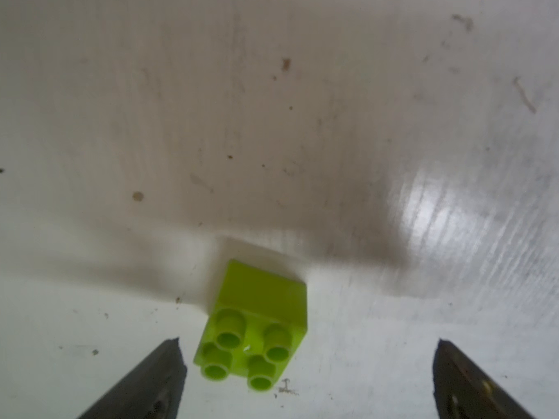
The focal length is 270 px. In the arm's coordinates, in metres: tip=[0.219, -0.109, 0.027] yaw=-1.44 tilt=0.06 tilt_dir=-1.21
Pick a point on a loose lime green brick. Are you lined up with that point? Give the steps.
Loose lime green brick: at (256, 333)
Where the gripper would land: (304, 309)
Gap right in the image ≈ -0.018 m
Gap up in the image ≈ 0.010 m, ignoring height (the point only appears below the landing spot because of the viewpoint)
Image right, in the arm's axes = (cos(yaw), sin(yaw)) = (cos(-1.44), sin(-1.44)) = (0.130, -0.991)
Image up, in the arm's axes = (-sin(yaw), cos(yaw)) = (0.991, 0.130)
Move = gap right × image right + gap up × image up = -0.018 × (0.130, -0.991) + 0.010 × (0.991, 0.130) = (0.008, 0.019) m
Goal = tip + move = (0.219, -0.109) + (0.008, 0.019) = (0.227, -0.090) m
Length of the move = √(0.008² + 0.019²) = 0.021 m
Lined up (within 0.02 m)? 0.021 ≥ 0.02, so no
